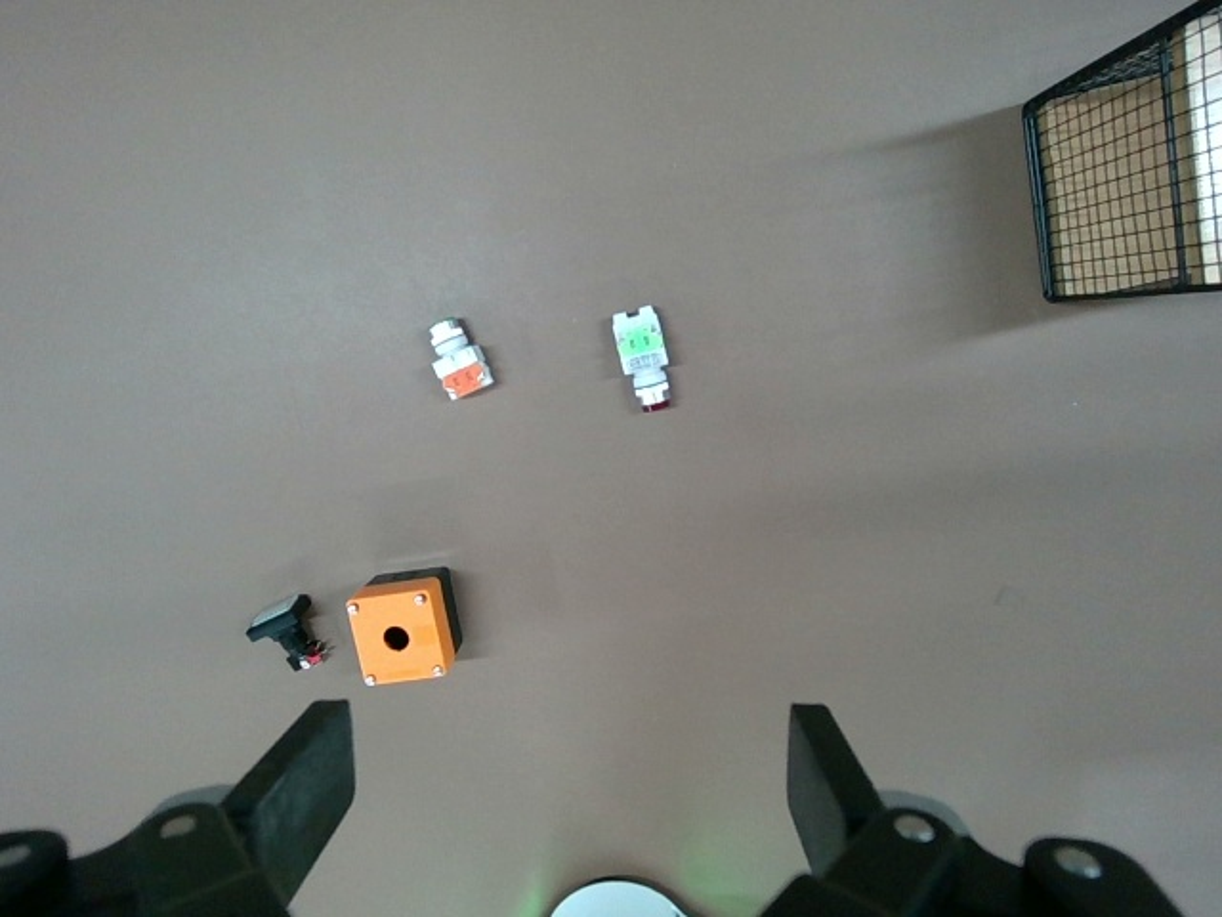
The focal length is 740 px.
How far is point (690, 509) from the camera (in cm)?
65.1
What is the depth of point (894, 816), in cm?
10.9
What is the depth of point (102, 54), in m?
0.595
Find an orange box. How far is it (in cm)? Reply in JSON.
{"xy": [401, 616], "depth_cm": 61.4}
